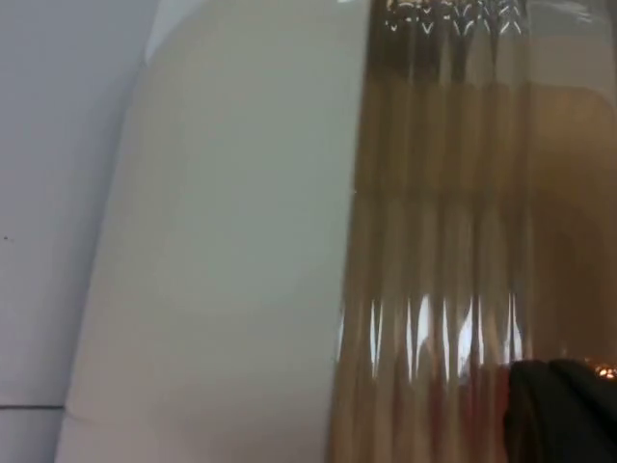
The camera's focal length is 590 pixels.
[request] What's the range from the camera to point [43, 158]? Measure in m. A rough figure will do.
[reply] 0.43 m
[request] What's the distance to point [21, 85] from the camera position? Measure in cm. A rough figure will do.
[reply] 40 cm
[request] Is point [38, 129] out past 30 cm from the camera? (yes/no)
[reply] yes
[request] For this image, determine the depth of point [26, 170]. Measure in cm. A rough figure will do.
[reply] 42 cm
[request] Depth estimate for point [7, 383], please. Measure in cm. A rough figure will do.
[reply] 41 cm
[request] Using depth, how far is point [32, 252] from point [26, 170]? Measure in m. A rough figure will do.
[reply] 0.06 m
